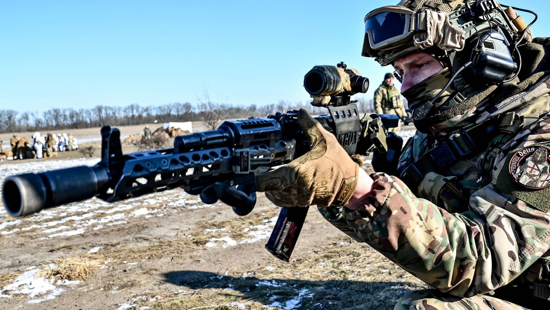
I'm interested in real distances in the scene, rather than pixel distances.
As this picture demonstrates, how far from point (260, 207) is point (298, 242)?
2.58m

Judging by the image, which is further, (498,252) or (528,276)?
(528,276)

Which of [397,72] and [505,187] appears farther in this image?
[397,72]

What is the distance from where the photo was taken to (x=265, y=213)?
835 cm

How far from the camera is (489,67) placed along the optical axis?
241 cm

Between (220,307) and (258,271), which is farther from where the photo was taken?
(258,271)

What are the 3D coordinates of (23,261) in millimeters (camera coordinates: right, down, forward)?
(-3321, 1406, 6156)

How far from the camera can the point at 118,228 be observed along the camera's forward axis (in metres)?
7.69

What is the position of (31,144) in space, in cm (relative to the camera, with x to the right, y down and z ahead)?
(-1524, -67, 2917)

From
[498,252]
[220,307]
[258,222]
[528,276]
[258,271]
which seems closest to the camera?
[498,252]

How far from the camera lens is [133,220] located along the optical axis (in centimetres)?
824

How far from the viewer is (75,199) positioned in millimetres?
1863

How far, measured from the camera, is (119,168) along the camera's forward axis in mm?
2001

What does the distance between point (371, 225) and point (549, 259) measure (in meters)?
1.01

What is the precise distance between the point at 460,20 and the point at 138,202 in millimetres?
8397

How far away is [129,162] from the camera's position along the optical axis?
201 cm

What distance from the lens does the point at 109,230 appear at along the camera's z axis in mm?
7626

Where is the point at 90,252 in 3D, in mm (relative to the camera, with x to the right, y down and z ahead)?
(-2549, 1336, 6408)

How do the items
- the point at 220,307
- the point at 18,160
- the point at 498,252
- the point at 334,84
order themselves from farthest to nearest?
the point at 18,160 > the point at 220,307 > the point at 334,84 > the point at 498,252

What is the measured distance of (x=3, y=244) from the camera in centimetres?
706

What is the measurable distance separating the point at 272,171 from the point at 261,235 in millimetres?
5284

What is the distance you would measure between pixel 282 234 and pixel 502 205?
1407 millimetres

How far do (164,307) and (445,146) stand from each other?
313 cm
